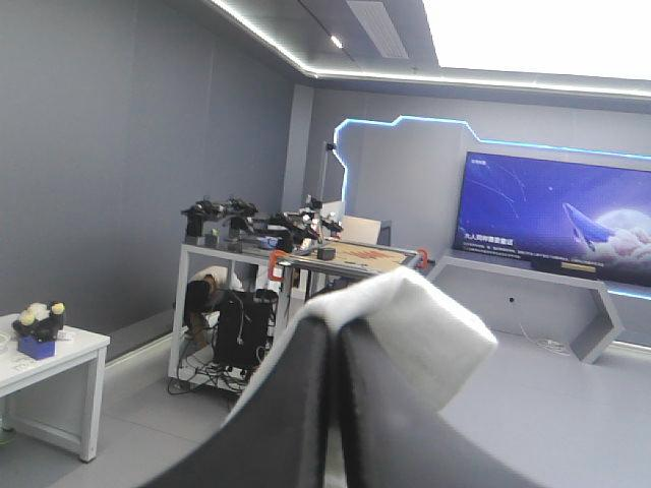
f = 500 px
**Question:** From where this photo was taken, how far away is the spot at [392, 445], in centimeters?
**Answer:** 7 centimeters

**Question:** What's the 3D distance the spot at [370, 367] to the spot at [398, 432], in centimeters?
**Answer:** 2 centimeters

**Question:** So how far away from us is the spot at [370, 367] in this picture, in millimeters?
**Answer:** 92 millimeters

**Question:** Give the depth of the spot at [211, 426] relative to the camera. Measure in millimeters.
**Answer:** 2411 millimeters

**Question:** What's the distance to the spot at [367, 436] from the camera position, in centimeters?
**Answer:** 7 centimeters

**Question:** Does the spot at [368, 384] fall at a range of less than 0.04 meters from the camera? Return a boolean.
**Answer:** false

